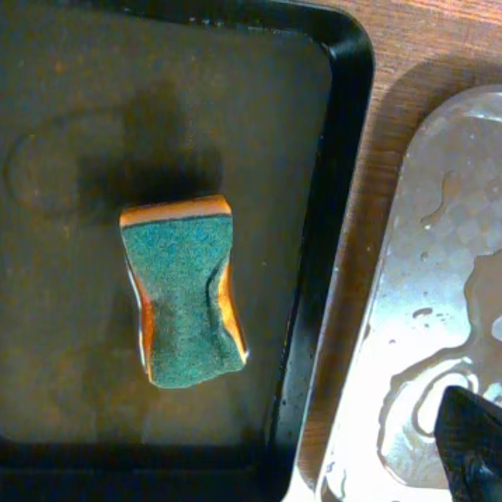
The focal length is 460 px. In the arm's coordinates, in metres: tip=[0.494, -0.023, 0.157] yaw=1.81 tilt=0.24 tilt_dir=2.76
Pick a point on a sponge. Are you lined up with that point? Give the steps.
Sponge: at (175, 233)
Spot straight below the gripper: (176, 252)
Offset right in the picture ≈ 0.000 m
Offset up in the picture ≈ 0.010 m
Picture right, in the arm's axes = (cos(yaw), sin(yaw)) = (cos(1.81), sin(1.81)) = (-0.237, 0.972)
Picture up, in the arm's axes = (-sin(yaw), cos(yaw)) = (-0.972, -0.237)
Move = offset right × picture right + offset up × picture up = 0.000 × (-0.237, 0.972) + 0.010 × (-0.972, -0.237) = (-0.010, -0.002) m
Target = tip + move = (0.494, -0.023) + (-0.010, -0.002) = (0.484, -0.025) m
Distance to move = √((-0.010)² + (-0.002)²) = 0.010 m
Lined up (within 0.02 m)? 0.010 < 0.02, so yes
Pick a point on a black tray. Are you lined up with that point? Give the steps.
Black tray: at (122, 104)
Spot straight below the gripper: (176, 252)
Offset right in the picture ≈ -0.024 m
Offset up in the picture ≈ 0.070 m
Picture right, in the arm's axes = (cos(yaw), sin(yaw)) = (cos(1.81), sin(1.81)) = (-0.237, 0.972)
Picture up, in the arm's axes = (-sin(yaw), cos(yaw)) = (-0.972, -0.237)
Move = offset right × picture right + offset up × picture up = -0.024 × (-0.237, 0.972) + 0.070 × (-0.972, -0.237) = (-0.062, -0.040) m
Target = tip + move = (0.494, -0.023) + (-0.062, -0.040) = (0.432, -0.063) m
Distance to move = √((-0.062)² + (-0.040)²) = 0.074 m
Lined up (within 0.02 m)? 0.074 ≥ 0.02, so no
